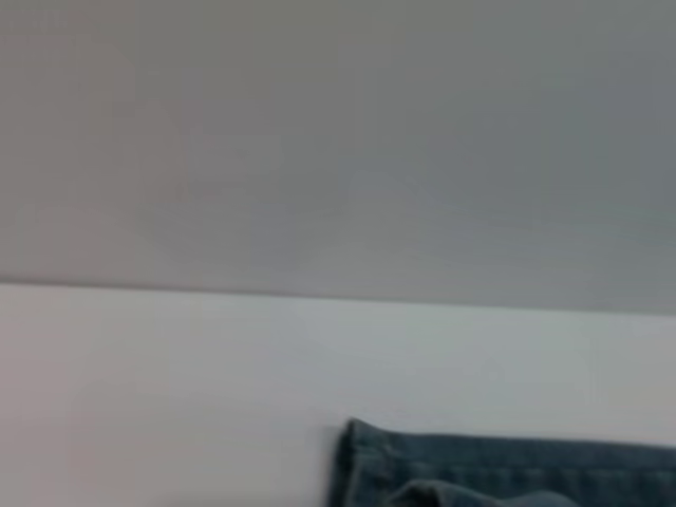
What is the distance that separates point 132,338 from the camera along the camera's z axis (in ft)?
1.063

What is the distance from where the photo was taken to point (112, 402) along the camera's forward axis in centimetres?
29.4

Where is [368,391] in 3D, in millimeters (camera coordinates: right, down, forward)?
(19, 68, 327)

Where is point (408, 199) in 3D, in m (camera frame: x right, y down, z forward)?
(0.040, -0.030, 0.332)

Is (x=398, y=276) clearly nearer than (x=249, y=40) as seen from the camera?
No

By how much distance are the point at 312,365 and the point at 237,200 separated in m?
0.093

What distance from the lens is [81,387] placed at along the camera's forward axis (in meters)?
0.297

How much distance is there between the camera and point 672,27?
0.915 feet

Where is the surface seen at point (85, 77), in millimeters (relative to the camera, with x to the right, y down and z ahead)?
(-99, -73, 262)

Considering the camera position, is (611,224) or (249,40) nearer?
(249,40)

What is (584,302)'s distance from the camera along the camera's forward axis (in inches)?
15.99

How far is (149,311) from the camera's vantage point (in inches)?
13.38

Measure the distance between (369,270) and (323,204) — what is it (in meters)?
0.057

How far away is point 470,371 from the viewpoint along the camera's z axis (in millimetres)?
352

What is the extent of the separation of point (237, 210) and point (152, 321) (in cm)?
7.4

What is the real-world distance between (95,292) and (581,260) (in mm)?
276

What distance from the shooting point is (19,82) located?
260 millimetres

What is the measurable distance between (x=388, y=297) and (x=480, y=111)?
0.127m

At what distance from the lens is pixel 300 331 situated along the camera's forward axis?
0.350 metres

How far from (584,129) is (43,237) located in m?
0.269

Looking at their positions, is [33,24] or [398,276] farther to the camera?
[398,276]
